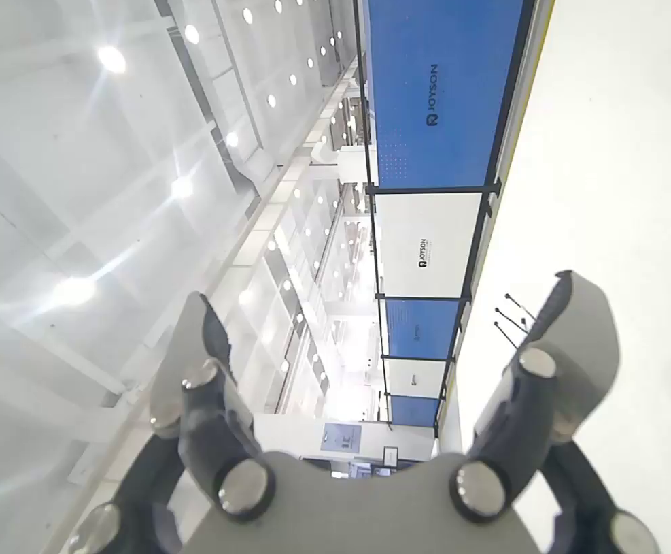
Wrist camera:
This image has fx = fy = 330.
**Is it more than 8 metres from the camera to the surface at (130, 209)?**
No

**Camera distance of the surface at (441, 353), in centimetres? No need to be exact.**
413 centimetres

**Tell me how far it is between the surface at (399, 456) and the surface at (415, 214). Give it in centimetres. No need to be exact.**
469 centimetres

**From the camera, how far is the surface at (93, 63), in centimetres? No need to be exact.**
295 centimetres

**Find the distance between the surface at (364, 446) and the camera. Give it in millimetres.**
5671 millimetres

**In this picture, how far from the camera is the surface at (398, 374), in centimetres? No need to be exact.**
474 centimetres

